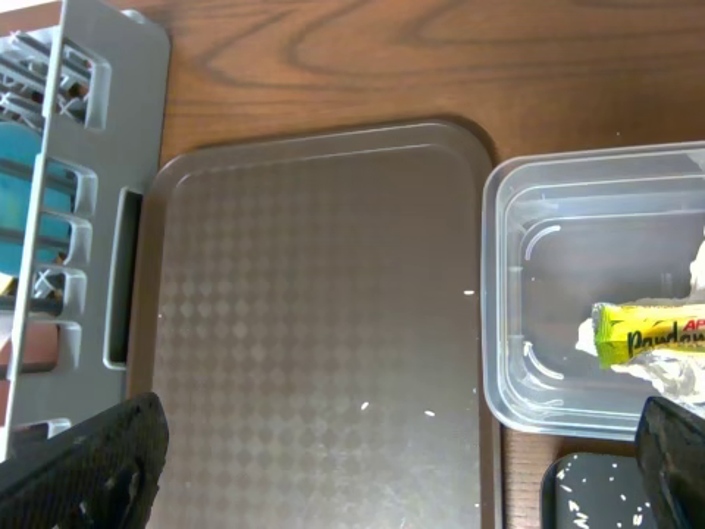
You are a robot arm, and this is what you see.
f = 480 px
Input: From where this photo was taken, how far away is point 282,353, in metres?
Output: 0.376 metres.
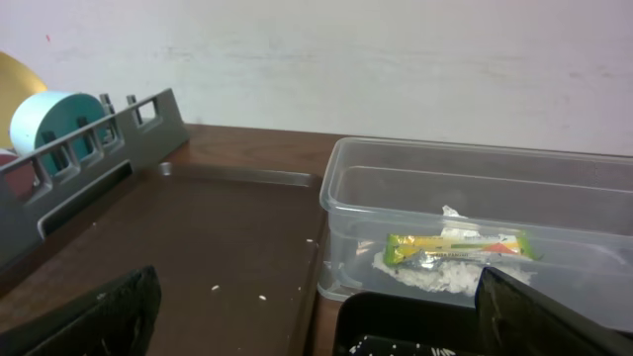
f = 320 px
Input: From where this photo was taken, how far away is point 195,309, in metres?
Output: 0.283 metres.
